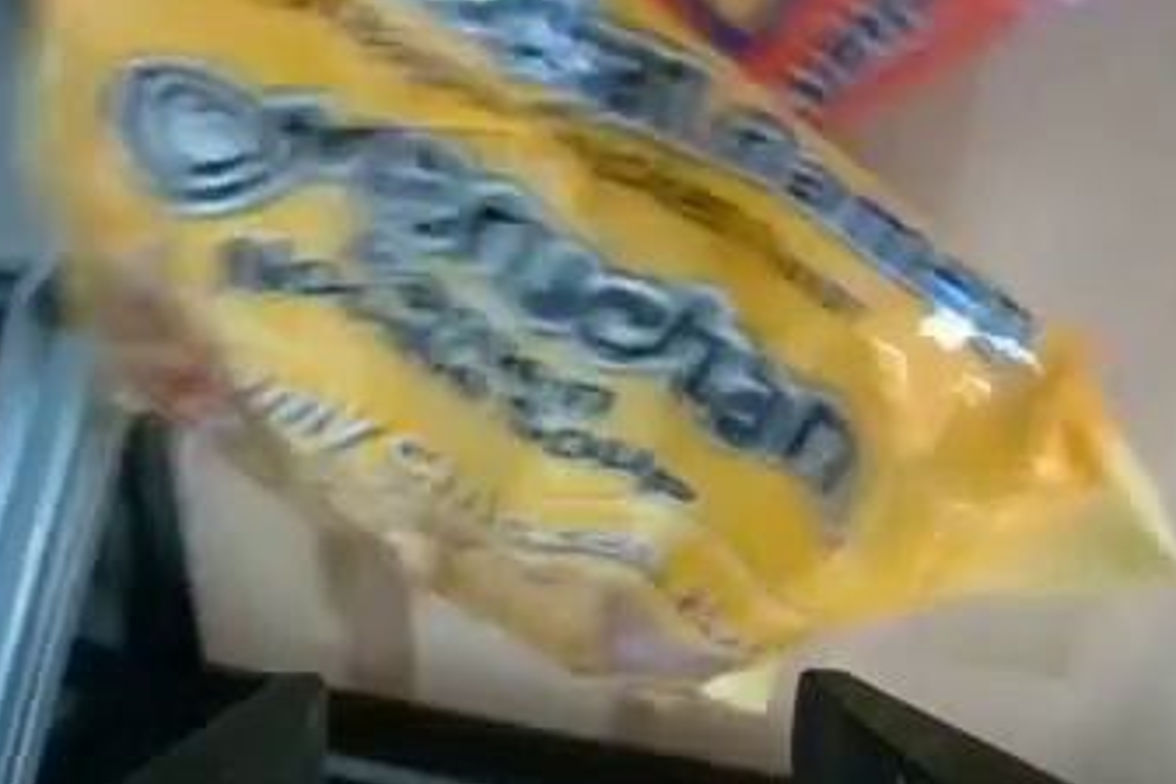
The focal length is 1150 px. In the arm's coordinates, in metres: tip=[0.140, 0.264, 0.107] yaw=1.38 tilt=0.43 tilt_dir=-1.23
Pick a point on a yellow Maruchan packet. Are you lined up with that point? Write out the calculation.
Yellow Maruchan packet: at (575, 334)
Going straight down, the gripper lands at: (684, 530)
Gap right in the picture ≈ -0.014 m
Gap up in the picture ≈ 0.025 m
Picture right, in the arm's axes = (cos(yaw), sin(yaw)) = (cos(1.38), sin(1.38)) = (0.190, 0.982)
Picture up, in the arm's axes = (-sin(yaw), cos(yaw)) = (-0.982, 0.190)
Move = gap right · picture right + gap up · picture up = -0.014 · (0.190, 0.982) + 0.025 · (-0.982, 0.190) = (-0.027, -0.009) m
Goal = tip + move = (0.140, 0.264) + (-0.027, -0.009) = (0.113, 0.255) m
Distance to move = √((-0.027)² + (-0.009)²) = 0.028 m
Lined up (within 0.02 m)? 0.028 ≥ 0.02, so no
